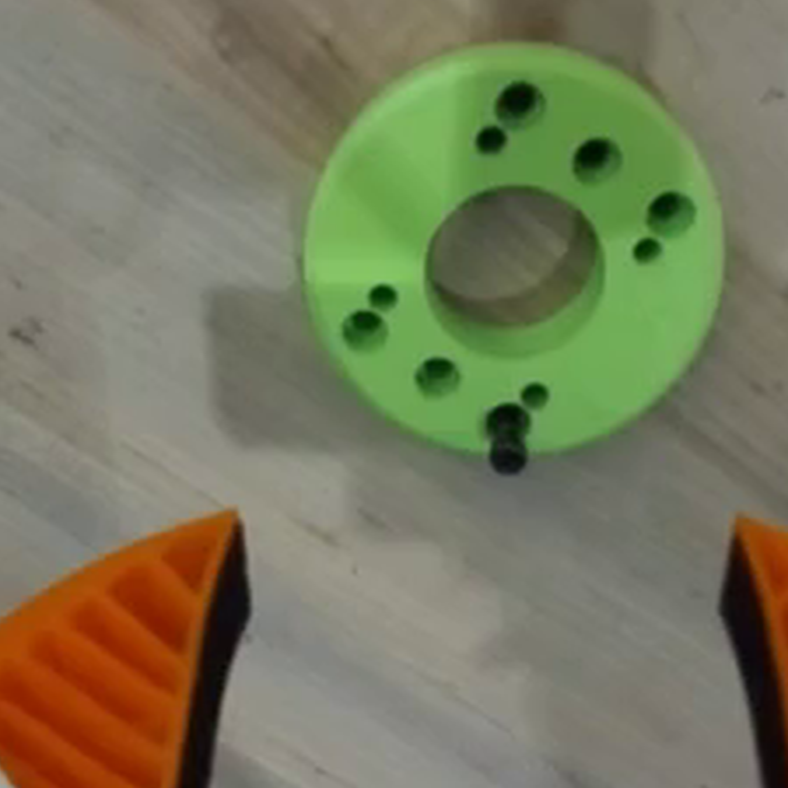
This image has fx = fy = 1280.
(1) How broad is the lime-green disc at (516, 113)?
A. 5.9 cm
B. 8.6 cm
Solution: B.
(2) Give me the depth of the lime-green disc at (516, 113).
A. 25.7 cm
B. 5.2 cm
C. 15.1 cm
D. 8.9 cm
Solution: A.
